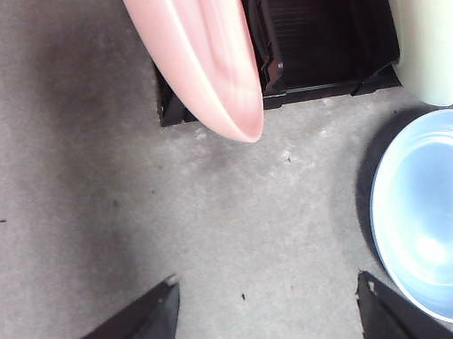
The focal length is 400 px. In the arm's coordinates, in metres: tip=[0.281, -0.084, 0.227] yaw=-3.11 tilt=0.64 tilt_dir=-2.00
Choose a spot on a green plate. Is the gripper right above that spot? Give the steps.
Green plate: pixel (432, 30)
Spot straight below the gripper: (191, 279)
Offset right in the picture ~ 0.118 m
Offset up in the picture ~ 0.143 m
Picture right, in the arm's axes = (cos(yaw), sin(yaw)) = (cos(-3.11), sin(-3.11)) = (-1.000, -0.032)
Picture up, in the arm's axes = (-sin(yaw), cos(yaw)) = (0.032, -1.000)
Move = offset right * picture right + offset up * picture up = 0.118 * (-1.000, -0.032) + 0.143 * (0.032, -1.000) = (-0.113, -0.147) m
New position = tip + move = (0.281, -0.084) + (-0.113, -0.147) = (0.168, -0.231) m
Distance to move = sqrt((-0.113)**2 + (-0.147)**2) = 0.185 m
Lined up (within 0.02 m)? 0.185 >= 0.02, so no
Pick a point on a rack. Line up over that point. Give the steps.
Rack: pixel (325, 39)
Spot straight below the gripper: (191, 279)
Offset right in the picture ~ 0.114 m
Offset up in the picture ~ 0.216 m
Picture right, in the arm's axes = (cos(yaw), sin(yaw)) = (cos(-3.11), sin(-3.11)) = (-1.000, -0.032)
Picture up, in the arm's axes = (-sin(yaw), cos(yaw)) = (0.032, -1.000)
Move = offset right * picture right + offset up * picture up = 0.114 * (-1.000, -0.032) + 0.216 * (0.032, -1.000) = (-0.107, -0.220) m
New position = tip + move = (0.281, -0.084) + (-0.107, -0.220) = (0.174, -0.304) m
Distance to move = sqrt((-0.107)**2 + (-0.220)**2) = 0.245 m
Lined up before the move (within 0.02 m)? 0.245 >= 0.02, so no
